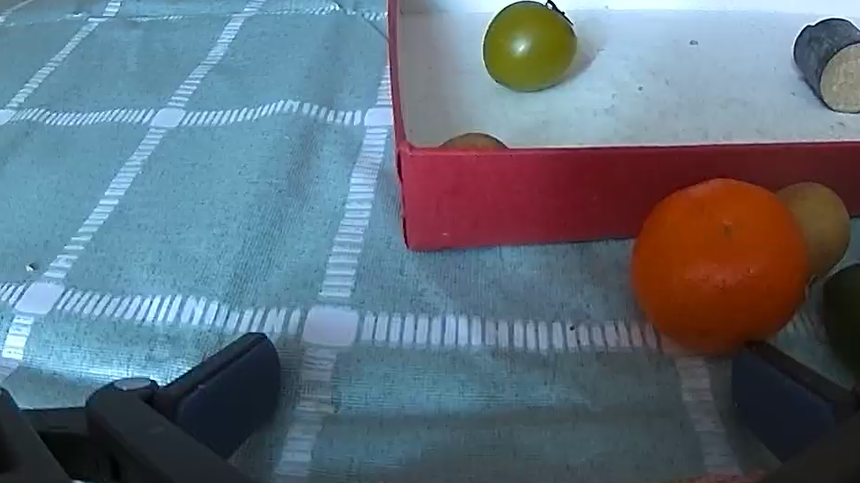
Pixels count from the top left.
Side to side, the width of the green tomato seen at (x=527, y=41) is about 0.04m.
